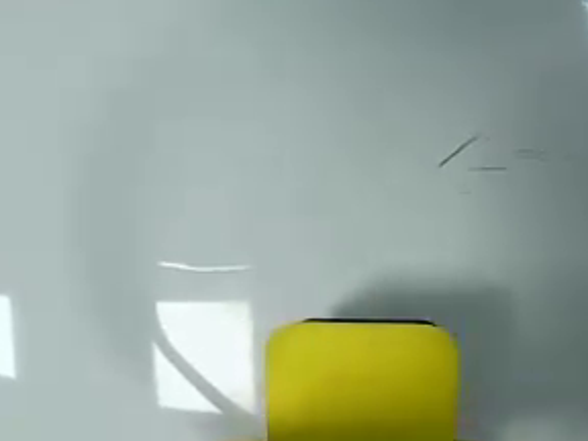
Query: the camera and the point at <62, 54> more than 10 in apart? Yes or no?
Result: no
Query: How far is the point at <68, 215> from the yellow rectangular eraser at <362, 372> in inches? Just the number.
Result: 6.1
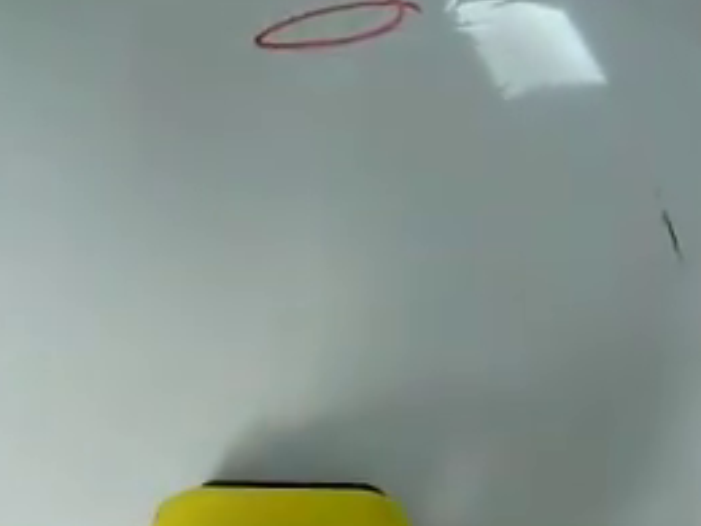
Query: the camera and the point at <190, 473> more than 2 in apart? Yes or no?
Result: yes
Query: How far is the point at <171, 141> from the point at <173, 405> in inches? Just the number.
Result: 2.7
